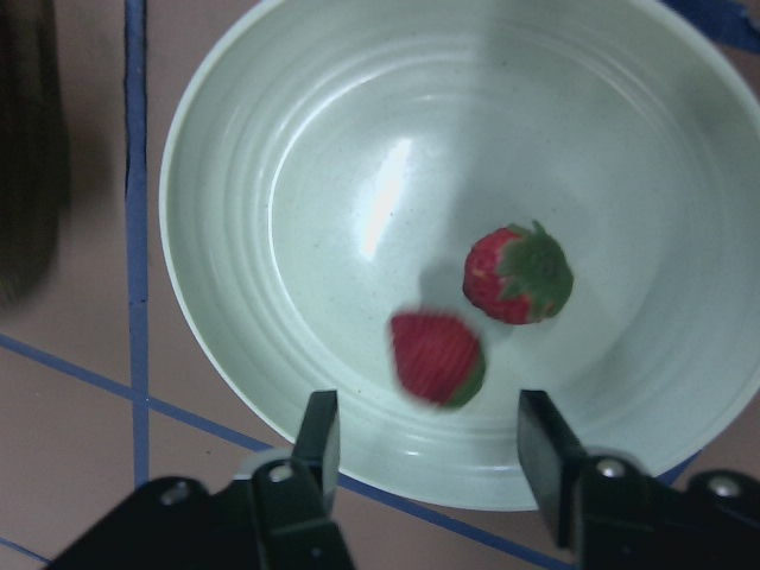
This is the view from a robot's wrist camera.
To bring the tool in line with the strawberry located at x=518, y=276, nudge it right.
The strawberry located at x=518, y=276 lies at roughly 7 inches from the camera.
